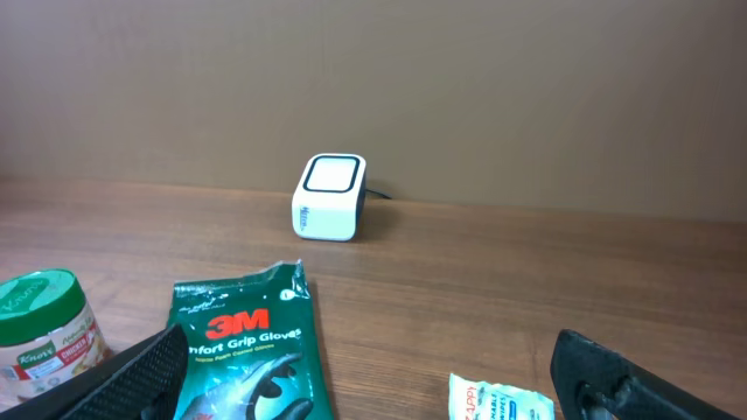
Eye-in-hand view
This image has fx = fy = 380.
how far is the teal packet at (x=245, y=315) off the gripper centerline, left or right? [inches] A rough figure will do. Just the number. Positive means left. 5
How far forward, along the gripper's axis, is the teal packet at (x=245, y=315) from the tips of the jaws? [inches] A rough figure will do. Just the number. 8
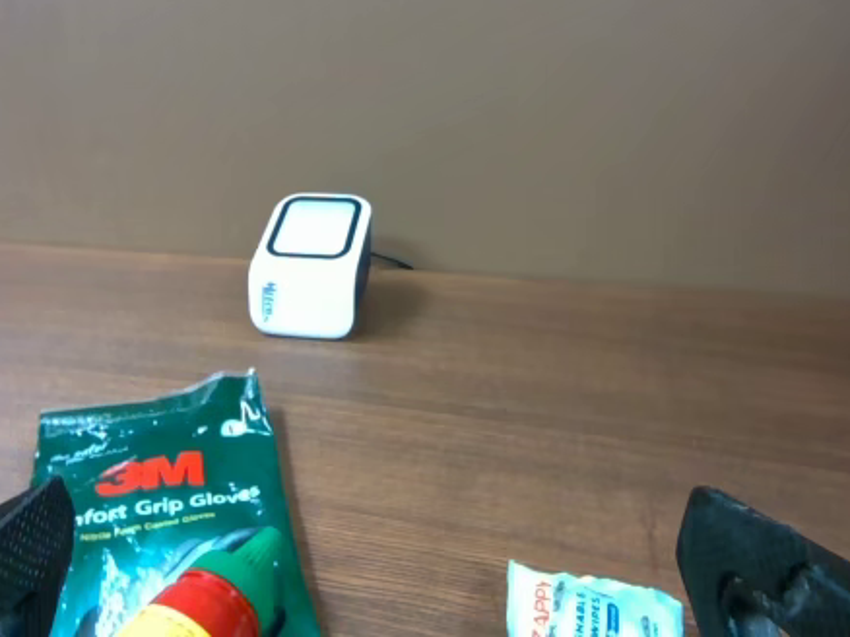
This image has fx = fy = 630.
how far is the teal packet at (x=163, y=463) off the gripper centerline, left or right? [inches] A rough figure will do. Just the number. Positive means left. 5
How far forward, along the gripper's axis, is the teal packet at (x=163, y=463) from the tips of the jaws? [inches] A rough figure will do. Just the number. 8
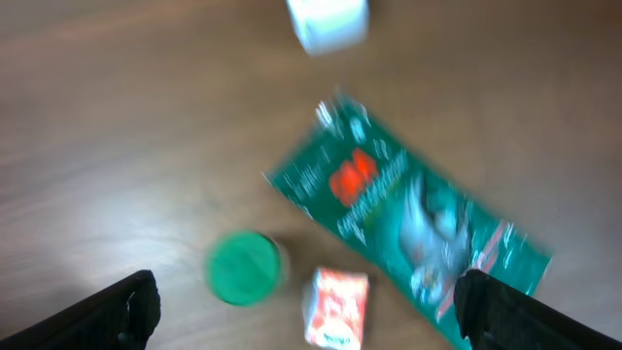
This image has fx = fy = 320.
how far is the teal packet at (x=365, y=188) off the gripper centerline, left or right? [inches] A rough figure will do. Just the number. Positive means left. -2
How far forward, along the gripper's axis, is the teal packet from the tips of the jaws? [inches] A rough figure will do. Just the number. 9
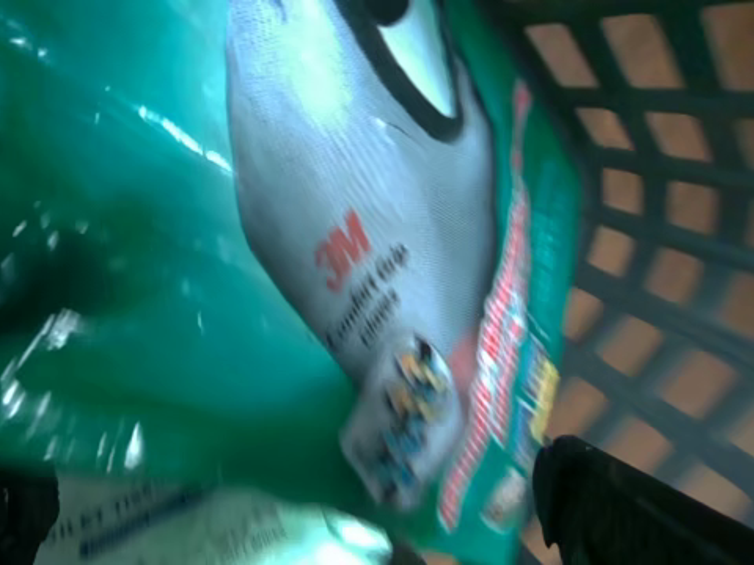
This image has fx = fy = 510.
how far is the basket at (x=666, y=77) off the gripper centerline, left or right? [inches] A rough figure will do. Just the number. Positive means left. -4
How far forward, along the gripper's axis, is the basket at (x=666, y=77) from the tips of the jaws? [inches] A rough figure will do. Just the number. 3
